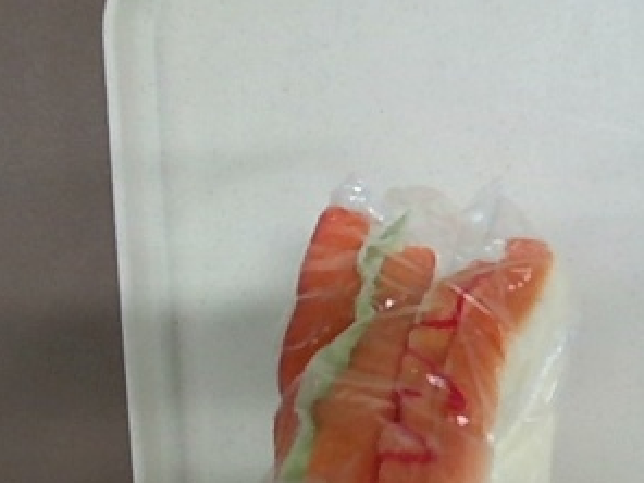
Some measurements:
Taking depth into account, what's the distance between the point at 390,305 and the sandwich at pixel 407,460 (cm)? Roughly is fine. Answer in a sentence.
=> Measured point to point, the point at 390,305 and the sandwich at pixel 407,460 are 4 cm apart.
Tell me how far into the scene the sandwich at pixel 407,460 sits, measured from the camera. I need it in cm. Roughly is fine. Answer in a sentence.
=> The sandwich at pixel 407,460 sits 12 cm from the camera.
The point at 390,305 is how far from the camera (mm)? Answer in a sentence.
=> The camera is separated from the point at 390,305 by 154 mm.
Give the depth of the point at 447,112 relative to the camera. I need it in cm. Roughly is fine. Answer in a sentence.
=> Along the camera's viewing axis, the point at 447,112 is 24 cm out.
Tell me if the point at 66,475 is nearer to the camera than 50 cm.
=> yes
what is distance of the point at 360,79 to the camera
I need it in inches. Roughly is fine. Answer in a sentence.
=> In this image, the depth of the point at 360,79 is roughly 10 in.
